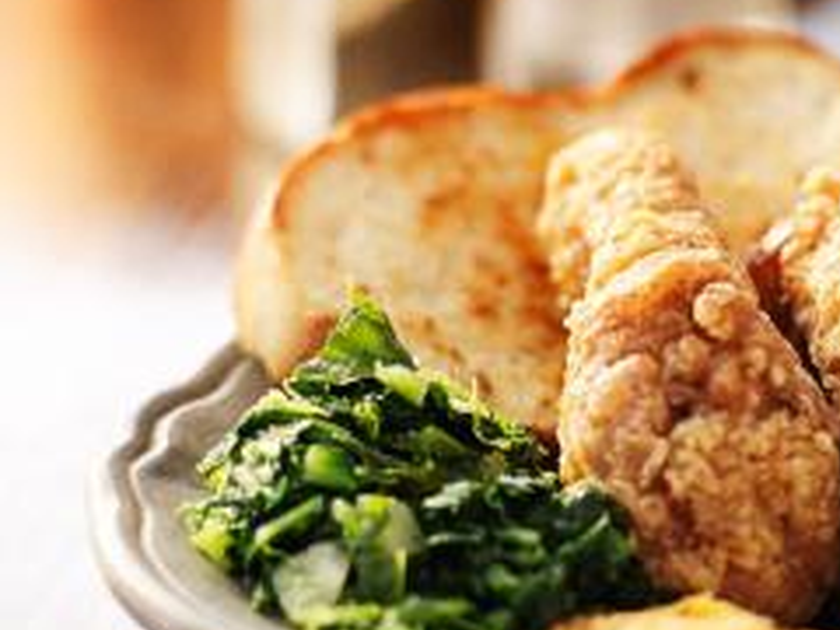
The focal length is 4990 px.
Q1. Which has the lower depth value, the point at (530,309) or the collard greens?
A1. the collard greens

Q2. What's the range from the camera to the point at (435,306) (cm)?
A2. roughly 110.5cm

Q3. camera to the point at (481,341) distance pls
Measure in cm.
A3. roughly 109.2cm

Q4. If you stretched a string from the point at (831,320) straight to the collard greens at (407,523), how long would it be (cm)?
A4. roughly 10.5cm

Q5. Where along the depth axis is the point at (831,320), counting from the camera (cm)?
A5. roughly 99.0cm

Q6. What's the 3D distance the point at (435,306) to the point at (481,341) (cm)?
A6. roughly 1.9cm

